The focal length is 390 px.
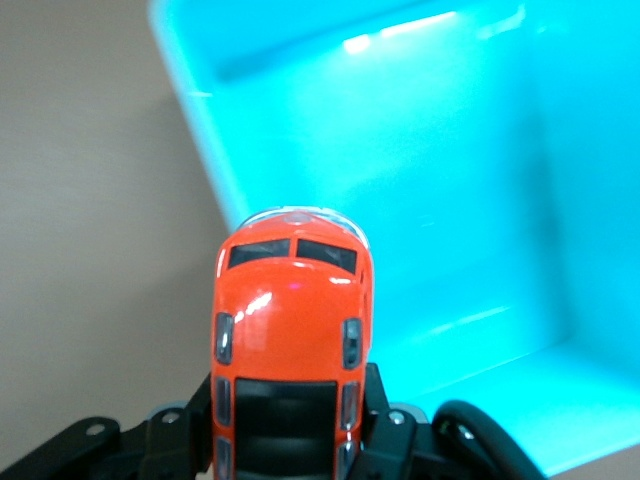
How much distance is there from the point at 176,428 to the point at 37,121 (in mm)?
240

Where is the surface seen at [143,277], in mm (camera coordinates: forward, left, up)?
(279, 130, -26)

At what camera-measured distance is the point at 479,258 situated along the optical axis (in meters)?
0.307

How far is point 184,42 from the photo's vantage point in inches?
6.80

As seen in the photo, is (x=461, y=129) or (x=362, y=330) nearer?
(x=362, y=330)

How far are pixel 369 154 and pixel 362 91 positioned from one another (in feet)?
0.142

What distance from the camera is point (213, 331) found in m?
0.107

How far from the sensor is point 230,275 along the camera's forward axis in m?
0.107

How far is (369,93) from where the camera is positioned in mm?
269

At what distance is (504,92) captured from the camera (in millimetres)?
282

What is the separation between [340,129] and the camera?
272 mm

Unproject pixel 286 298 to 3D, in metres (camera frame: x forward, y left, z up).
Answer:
(0.104, 0.010, -0.015)

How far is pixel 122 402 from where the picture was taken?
0.977ft

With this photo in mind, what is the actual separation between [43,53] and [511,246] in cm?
35.5

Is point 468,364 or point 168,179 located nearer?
point 168,179

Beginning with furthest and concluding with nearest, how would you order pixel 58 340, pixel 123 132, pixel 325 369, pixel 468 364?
pixel 468 364 > pixel 58 340 > pixel 123 132 > pixel 325 369

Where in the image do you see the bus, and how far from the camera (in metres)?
[291,331], 0.104 metres

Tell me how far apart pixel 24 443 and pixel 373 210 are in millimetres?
320
